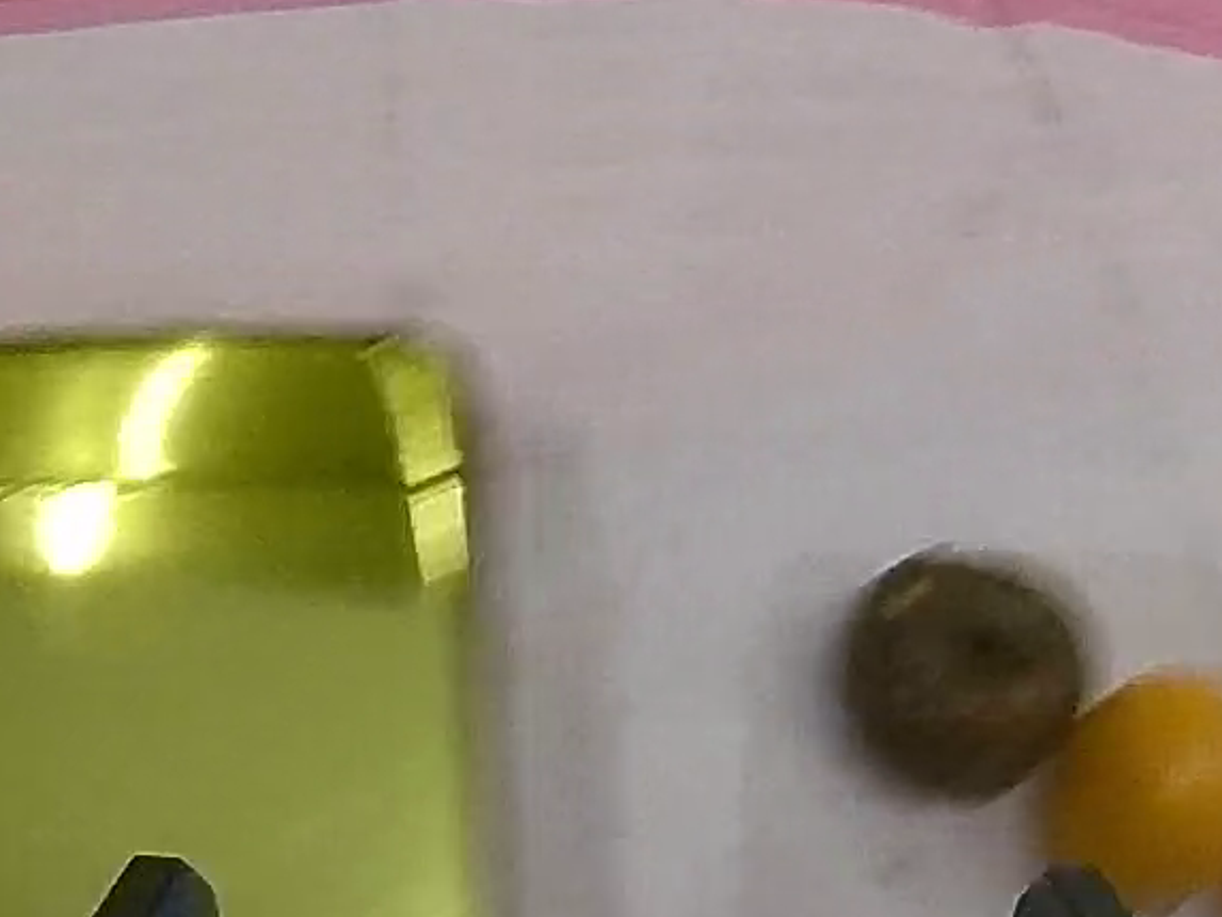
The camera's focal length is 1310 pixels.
Set the gripper width for the dark purple-brown fruit at pixel 965,668: how wide is it?
Answer:
About 4.0 cm.
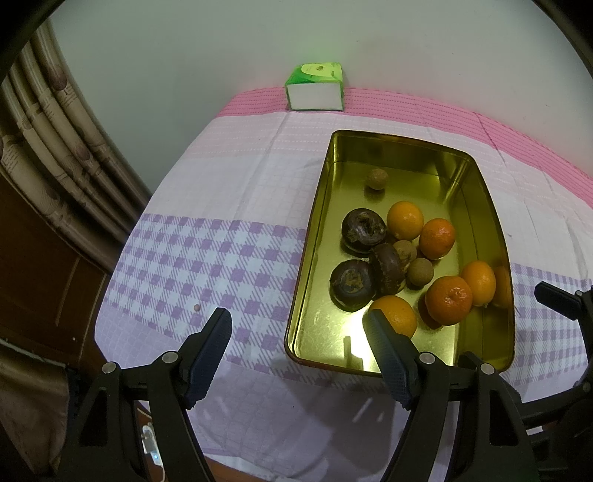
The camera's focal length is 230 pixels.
Set the gripper width for the dark wrinkled fruit at pixel 351,281: how wide is it?
Answer:
About 3.5 cm.
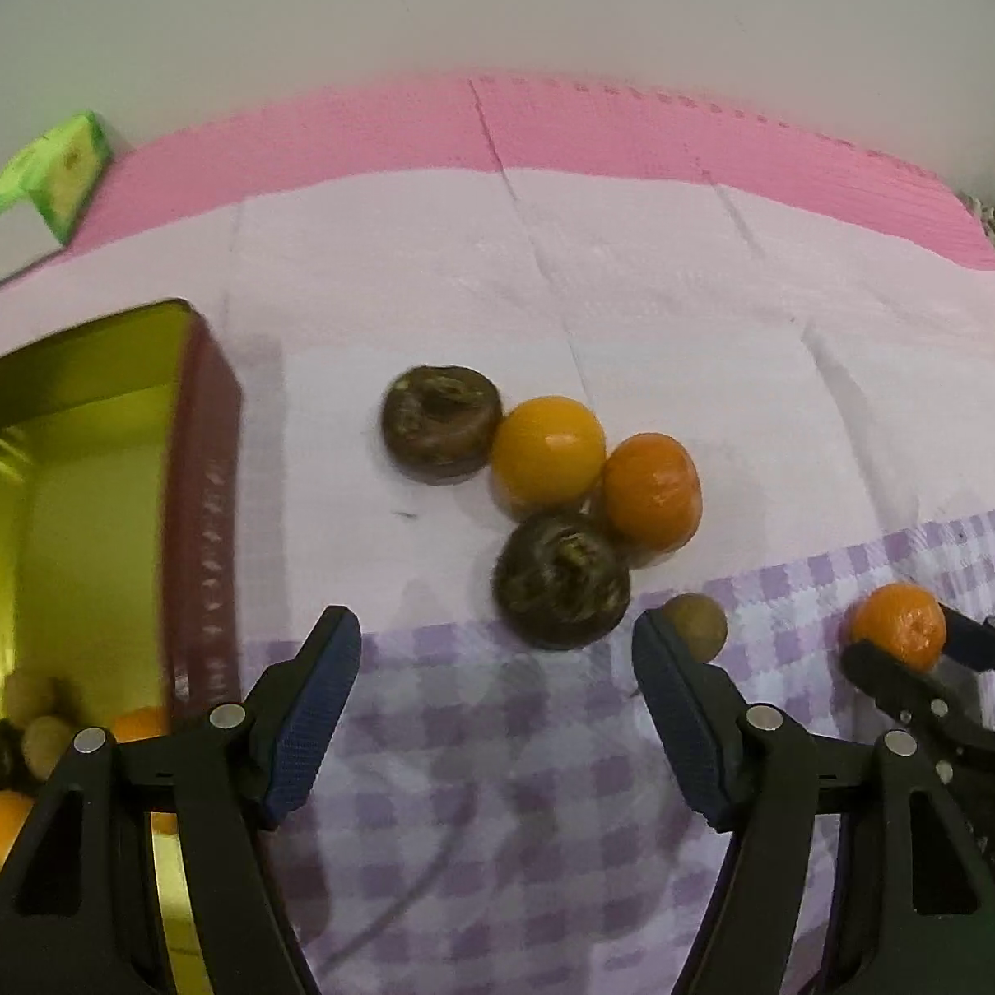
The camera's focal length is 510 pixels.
Set the gripper width for the dark brown fruit at pixel 558,580: how wide is it?
Answer:
About 3.8 cm.
